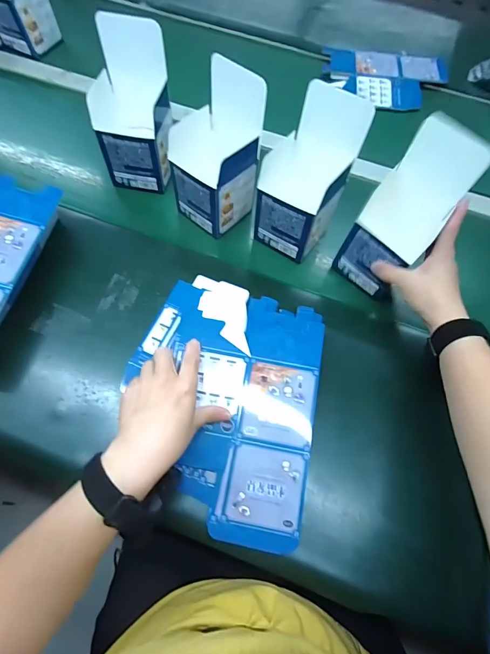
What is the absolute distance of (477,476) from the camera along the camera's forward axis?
0.290 metres

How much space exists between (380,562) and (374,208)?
0.374 meters

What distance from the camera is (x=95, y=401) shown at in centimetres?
40.1

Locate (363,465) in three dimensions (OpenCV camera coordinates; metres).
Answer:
(0.132, 0.154, 0.385)

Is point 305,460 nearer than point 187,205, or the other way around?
point 305,460

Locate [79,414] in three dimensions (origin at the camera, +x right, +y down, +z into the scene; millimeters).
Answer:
(-187, 99, 392)

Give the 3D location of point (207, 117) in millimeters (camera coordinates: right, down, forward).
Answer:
(-49, -271, 449)

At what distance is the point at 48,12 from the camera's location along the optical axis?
2.045 feet

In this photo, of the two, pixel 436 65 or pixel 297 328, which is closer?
pixel 297 328

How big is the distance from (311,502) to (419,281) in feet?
0.859

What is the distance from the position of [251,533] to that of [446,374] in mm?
250

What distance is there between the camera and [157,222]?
54.5 cm

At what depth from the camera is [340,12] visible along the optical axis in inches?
29.81

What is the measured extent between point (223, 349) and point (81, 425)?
0.179m

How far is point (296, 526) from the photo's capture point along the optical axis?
0.345 m

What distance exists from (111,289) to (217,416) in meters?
0.223

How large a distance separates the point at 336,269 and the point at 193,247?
0.222m

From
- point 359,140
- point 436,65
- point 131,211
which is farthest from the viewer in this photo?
point 436,65

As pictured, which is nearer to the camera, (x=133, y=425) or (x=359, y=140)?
(x=133, y=425)

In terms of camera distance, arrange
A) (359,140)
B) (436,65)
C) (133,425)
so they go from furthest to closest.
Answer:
(436,65), (359,140), (133,425)

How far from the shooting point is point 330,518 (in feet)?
1.194

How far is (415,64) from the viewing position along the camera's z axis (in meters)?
0.667

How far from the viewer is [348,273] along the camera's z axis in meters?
0.473
